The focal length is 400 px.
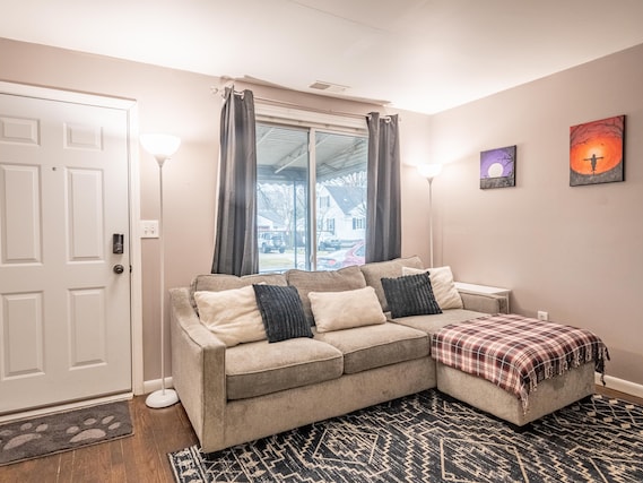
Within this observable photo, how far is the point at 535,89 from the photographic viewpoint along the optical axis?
3355mm

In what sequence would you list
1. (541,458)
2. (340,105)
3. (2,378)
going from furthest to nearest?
(340,105), (2,378), (541,458)

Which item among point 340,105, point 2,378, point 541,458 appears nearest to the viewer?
point 541,458

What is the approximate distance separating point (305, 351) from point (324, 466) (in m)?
0.62

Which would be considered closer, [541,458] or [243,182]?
[541,458]

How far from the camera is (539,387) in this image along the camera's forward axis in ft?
7.71

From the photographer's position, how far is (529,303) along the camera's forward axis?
3.46 metres

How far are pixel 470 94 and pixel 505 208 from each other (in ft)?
3.58

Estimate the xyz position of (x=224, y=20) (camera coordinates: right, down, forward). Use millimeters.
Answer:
(-563, -1274, 2319)

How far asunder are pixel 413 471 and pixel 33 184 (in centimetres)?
281

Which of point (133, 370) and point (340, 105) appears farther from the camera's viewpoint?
point (340, 105)

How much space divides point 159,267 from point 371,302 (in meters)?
1.59

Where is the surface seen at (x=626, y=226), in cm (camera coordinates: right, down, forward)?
(213, -10, 283)

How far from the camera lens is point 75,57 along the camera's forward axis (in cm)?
266

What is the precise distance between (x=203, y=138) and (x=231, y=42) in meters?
0.77

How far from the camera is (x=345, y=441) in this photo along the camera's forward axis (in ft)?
7.39

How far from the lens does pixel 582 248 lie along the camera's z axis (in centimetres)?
307

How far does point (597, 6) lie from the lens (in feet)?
7.31

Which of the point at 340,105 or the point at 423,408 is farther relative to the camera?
the point at 340,105

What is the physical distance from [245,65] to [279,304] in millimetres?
1757

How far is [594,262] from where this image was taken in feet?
9.85

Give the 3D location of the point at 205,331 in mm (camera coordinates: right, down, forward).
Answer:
(-669, 519, 2300)

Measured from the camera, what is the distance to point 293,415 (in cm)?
230
